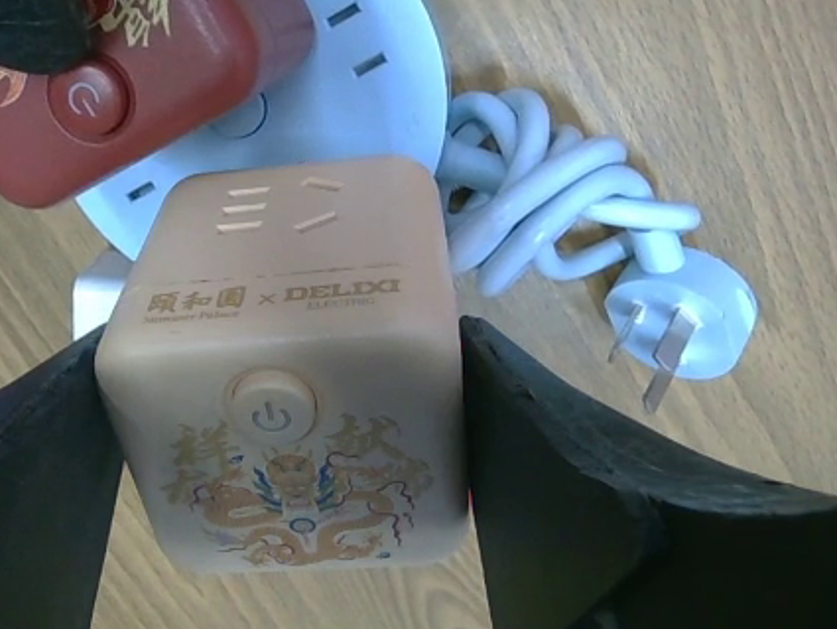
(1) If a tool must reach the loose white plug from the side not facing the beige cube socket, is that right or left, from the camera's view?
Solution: Right.
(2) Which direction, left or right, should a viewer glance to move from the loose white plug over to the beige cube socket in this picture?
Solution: Left.
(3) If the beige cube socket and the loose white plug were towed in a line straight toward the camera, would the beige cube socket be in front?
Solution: Yes.
